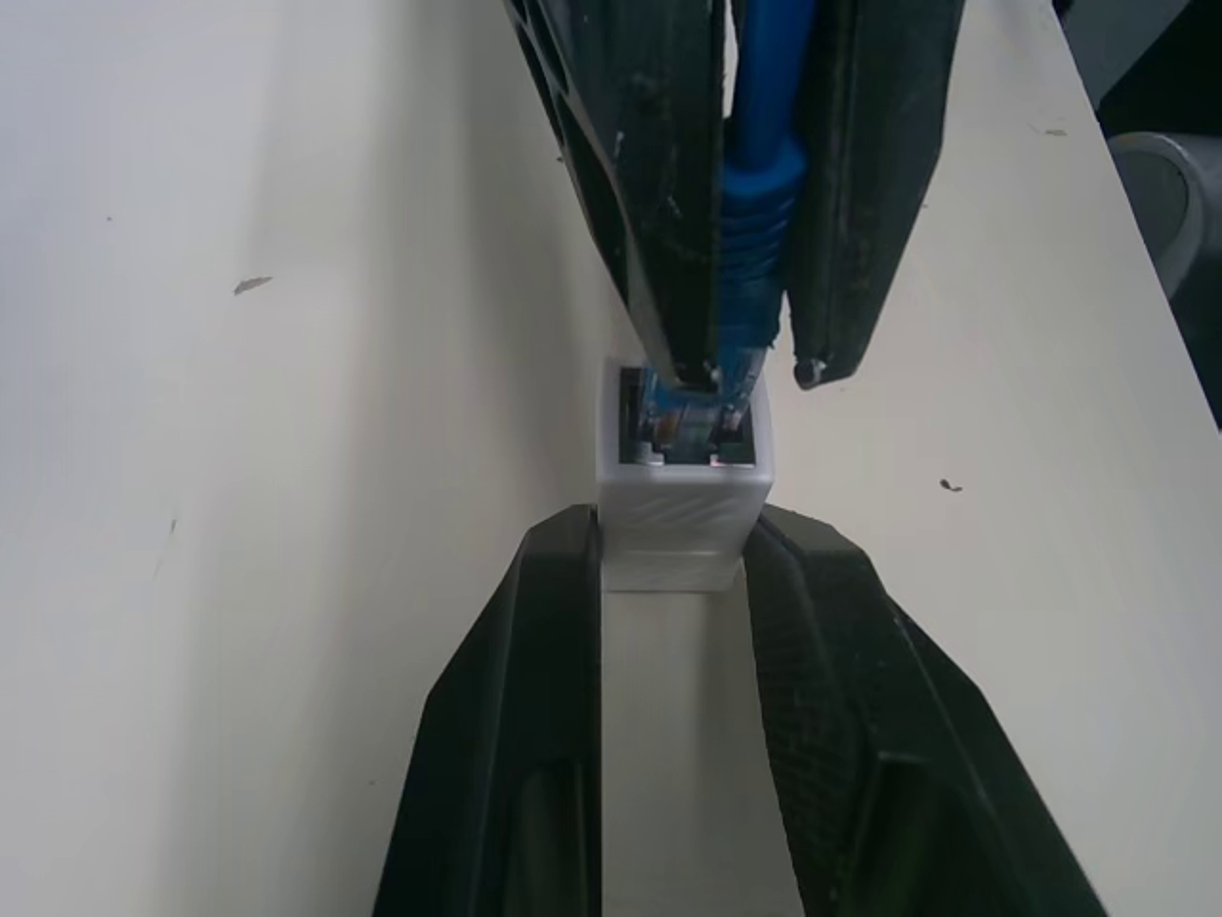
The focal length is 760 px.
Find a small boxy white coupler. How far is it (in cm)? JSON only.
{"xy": [676, 524], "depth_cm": 9.2}
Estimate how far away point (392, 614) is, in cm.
11.0
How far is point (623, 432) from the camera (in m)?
0.086
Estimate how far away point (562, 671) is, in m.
0.066
